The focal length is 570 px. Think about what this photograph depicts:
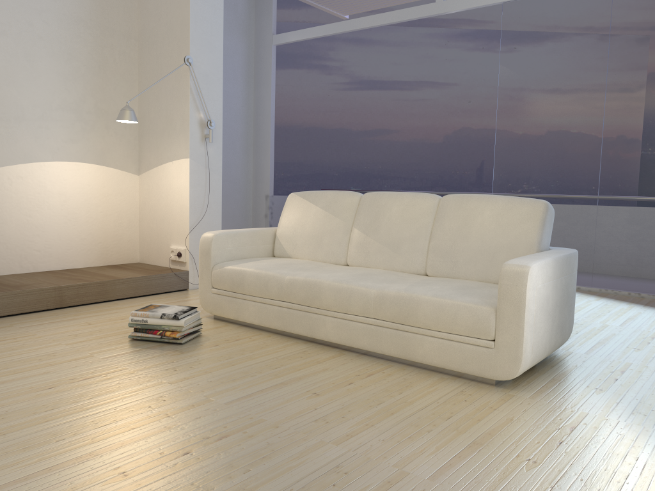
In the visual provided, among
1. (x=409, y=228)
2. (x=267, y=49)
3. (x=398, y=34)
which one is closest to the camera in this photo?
(x=409, y=228)

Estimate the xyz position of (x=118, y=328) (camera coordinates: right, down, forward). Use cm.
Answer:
(-125, 50, 338)

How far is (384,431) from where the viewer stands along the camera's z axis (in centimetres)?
203

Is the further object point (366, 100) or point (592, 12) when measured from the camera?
point (366, 100)

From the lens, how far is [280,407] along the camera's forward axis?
2.23 m

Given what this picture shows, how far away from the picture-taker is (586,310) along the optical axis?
14.2 ft

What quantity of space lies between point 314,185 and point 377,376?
28.1 feet

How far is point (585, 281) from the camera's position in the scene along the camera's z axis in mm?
5249

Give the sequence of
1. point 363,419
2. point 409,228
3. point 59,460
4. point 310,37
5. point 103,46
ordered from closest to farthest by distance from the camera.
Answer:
point 59,460, point 363,419, point 409,228, point 103,46, point 310,37

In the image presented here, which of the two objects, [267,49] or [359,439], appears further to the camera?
[267,49]

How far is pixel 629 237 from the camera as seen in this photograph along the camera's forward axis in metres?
5.00

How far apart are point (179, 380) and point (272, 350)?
63 cm

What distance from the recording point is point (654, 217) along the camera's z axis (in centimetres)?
488

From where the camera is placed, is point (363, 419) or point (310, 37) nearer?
point (363, 419)

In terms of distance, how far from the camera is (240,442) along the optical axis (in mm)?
1914

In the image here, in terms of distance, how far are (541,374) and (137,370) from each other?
191 centimetres

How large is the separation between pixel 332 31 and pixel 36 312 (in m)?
4.75

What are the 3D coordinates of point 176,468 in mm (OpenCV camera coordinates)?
(-457, 678, 1720)

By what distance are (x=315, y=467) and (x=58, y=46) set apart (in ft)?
13.3

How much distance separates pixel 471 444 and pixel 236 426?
0.82 m

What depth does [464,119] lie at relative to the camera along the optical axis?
36.0 feet

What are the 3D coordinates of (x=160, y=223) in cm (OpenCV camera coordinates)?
(-144, -19, 490)

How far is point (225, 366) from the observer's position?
8.96ft
